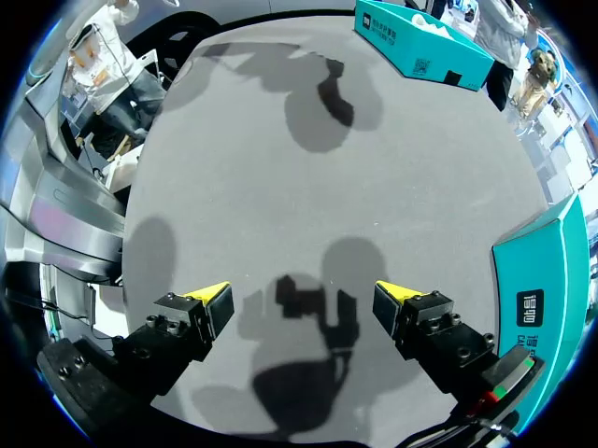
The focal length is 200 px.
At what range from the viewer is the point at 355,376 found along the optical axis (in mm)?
170

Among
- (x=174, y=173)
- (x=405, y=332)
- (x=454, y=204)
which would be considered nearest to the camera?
(x=405, y=332)

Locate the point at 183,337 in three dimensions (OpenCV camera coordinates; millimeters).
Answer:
(-45, 46, 53)

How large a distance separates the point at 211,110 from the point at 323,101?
0.727ft

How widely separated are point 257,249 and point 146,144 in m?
0.374

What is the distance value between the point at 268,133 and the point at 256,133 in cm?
2.1

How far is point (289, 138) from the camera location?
284 millimetres

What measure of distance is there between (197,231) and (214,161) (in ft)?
0.371

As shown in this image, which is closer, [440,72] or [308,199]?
[308,199]

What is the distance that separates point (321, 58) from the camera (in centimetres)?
37.1

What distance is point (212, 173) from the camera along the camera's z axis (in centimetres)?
27.4

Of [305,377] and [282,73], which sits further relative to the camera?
[282,73]

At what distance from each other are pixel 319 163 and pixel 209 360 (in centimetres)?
30.8

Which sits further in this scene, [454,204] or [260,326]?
[454,204]

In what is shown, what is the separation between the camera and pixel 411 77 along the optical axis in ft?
1.073

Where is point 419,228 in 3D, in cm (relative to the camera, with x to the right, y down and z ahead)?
(14.9, 1.7, 22.4)

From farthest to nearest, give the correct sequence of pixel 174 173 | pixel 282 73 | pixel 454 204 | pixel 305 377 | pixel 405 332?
1. pixel 282 73
2. pixel 174 173
3. pixel 454 204
4. pixel 305 377
5. pixel 405 332

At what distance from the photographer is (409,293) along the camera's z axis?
3.26 inches

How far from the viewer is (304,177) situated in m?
0.259

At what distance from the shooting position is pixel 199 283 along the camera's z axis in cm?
22.1

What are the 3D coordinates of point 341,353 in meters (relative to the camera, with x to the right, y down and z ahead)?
(0.044, 0.159, 0.183)

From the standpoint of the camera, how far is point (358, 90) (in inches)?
12.50

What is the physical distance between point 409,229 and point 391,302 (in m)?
0.171
